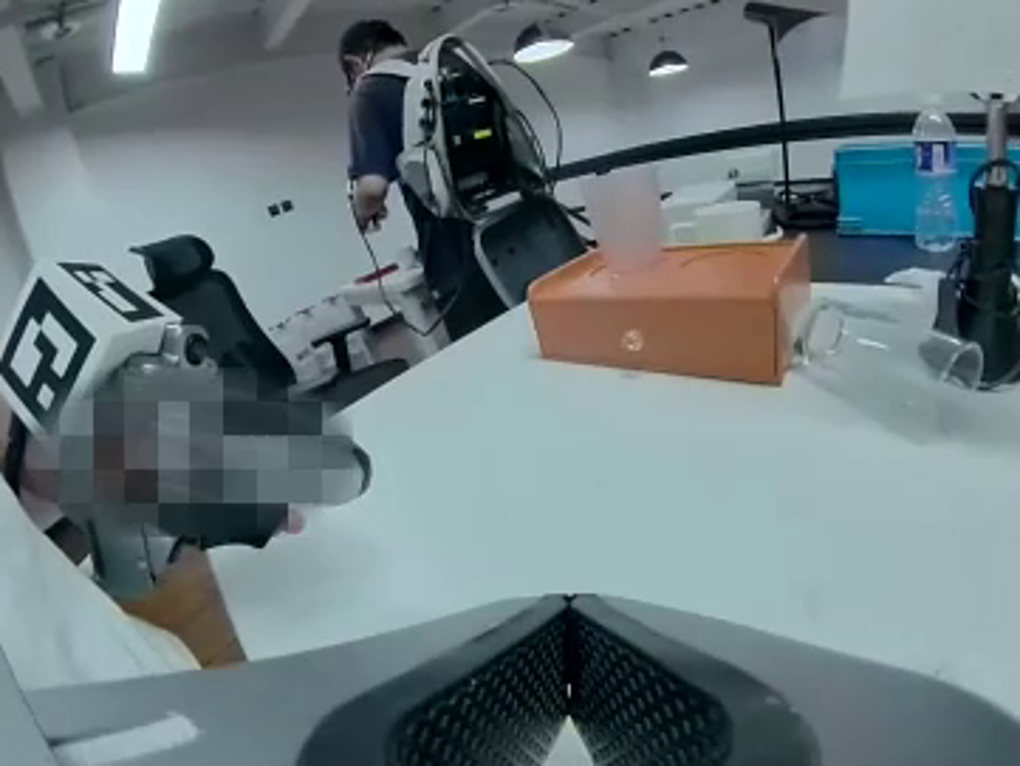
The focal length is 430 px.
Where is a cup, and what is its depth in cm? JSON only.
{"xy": [631, 221], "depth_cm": 38.3}
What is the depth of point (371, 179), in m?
0.94
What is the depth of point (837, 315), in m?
0.39
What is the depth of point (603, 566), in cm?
20.9
